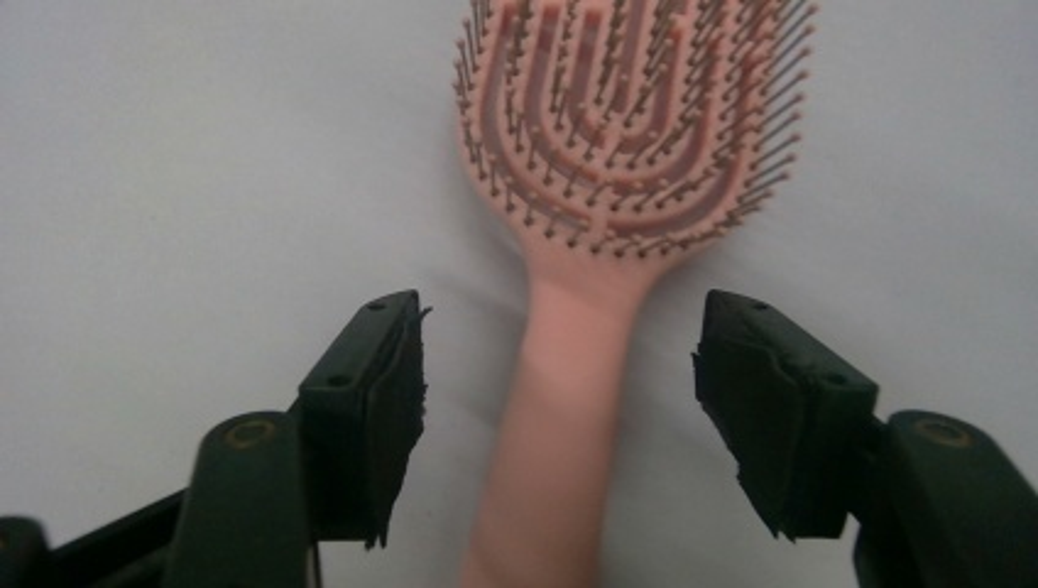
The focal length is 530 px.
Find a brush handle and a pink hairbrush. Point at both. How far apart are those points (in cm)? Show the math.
Brush handle: at (539, 520), depth ≈ 9.7 cm
Pink hairbrush: at (627, 99), depth ≈ 11.1 cm
Difference across the image ≈ 8.4 cm
Depth difference = 11.1 − 9.7 = 1.4 cm
Total distance = √(difference across the image² + depth difference²) = √(8.4² + 1.4²) = 8.5 cm
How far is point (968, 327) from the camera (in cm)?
12.6
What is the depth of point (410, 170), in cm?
12.7
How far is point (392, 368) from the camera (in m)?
0.075
